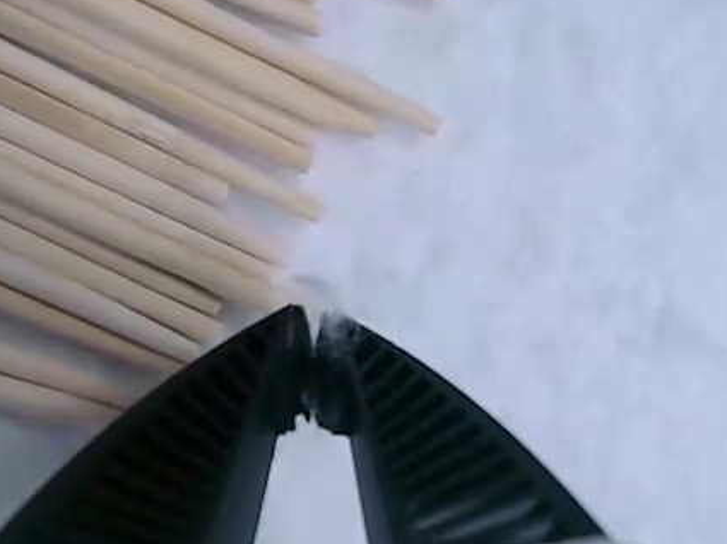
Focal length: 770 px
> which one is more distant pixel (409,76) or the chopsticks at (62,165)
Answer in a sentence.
It's pixel (409,76).
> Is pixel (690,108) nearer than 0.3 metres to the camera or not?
yes
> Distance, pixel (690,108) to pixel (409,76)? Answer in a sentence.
It comes to 0.074 metres.
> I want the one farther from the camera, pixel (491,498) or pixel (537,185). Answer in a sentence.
My answer is pixel (537,185).
